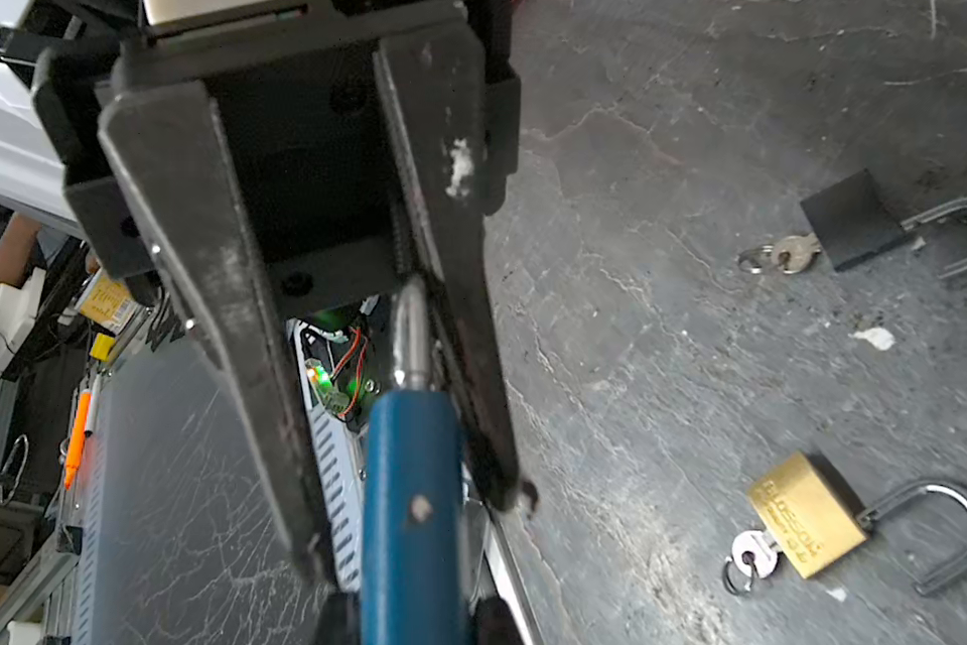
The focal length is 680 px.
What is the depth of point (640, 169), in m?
0.379
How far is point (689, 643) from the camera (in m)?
0.271
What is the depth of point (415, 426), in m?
0.088
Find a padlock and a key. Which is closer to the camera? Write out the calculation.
Padlock: at (810, 522), depth: about 24.9 cm
Key: at (796, 249), depth: about 29.5 cm
Compare the depths: 24.9 < 29.5
Answer: padlock
